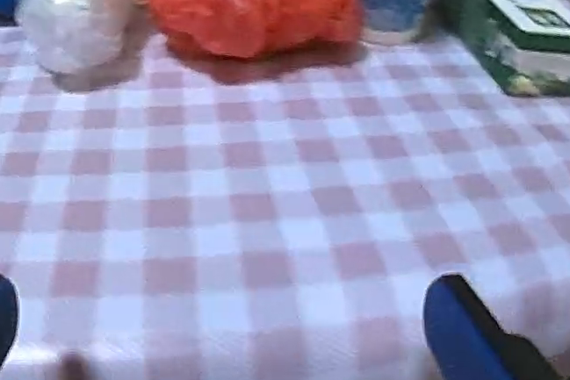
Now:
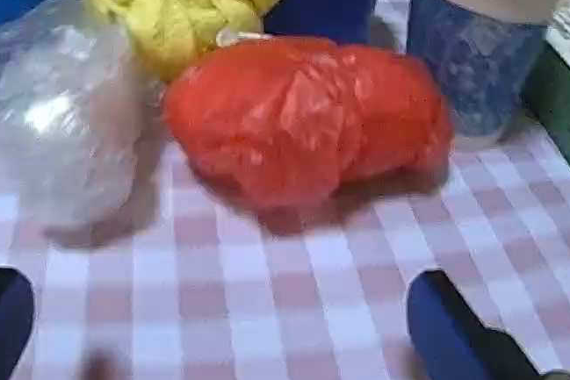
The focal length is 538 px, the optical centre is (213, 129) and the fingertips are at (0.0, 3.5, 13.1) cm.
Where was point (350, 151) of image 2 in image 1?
[273, 13]
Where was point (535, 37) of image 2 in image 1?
out of view
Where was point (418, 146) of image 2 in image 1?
[330, 19]
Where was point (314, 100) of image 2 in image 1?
out of view
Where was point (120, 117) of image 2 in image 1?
out of view
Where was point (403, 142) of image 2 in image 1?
[317, 15]
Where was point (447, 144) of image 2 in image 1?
[359, 27]
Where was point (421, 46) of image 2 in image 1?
out of view
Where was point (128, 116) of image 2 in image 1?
[120, 0]
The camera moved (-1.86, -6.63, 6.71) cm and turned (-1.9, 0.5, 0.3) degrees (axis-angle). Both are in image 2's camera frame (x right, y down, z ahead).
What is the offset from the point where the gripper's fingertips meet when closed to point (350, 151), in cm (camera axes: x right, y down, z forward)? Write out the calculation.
In image 1: (273, 13)
Lens distortion: small
Without the rotation = (273, 13) rotated by (1.9, -0.5, -0.3) degrees = (268, -6)
Parallax in y = -6 - 151 = -157 px
Pixels from centre = -6 - 129 = -135 px
Depth = (focal length * move down - pixels from centre * move ahead) / parallax = (538 * (-6.63) - (-135) * 6.71) / (-157) = (-3566.94 - (-905.85)) / (-157) = -2661.09 / (-157) = 16.9 cm
Right of the camera = (x - centre x) * depth / focal length = (350 - 213) * 16.9 / 538 = 4.3 cm
Down from the camera = (y - centre y) * depth / focal length = (151 - 129) * 16.9 / 538 = 0.7 cm
From the fingertips = (right, down, depth) - fingertips = (4.3, 0.7, 16.9) - (0.0, 3.5, 13.1) = (4.3, -2.8, 3.8) cm
Between the fingers? no
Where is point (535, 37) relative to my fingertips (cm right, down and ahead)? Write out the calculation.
In image 1: out of view, so can't triangulate
Depth by eye: about 17.6 cm
Right of the camera: about 12.2 cm
Down from the camera: about -3.5 cm
From the fingertips = (right, down, depth) - fingertips = (12.2, -3.5, 17.6) - (0.0, 3.5, 13.1) = (12.2, -7.0, 4.5) cm
Between the fingers? no
